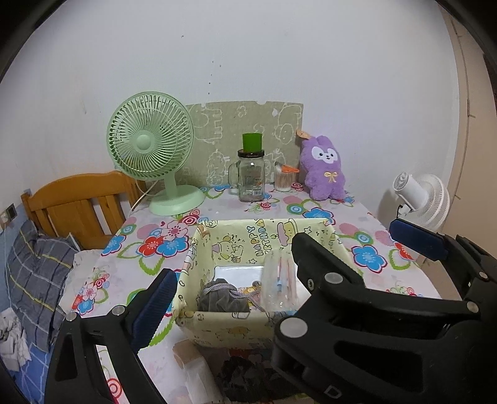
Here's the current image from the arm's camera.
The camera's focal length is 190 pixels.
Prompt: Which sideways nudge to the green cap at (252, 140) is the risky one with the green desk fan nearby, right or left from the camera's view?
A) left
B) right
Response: A)

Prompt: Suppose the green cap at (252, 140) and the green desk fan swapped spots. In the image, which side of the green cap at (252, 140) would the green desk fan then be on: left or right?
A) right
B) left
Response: A)

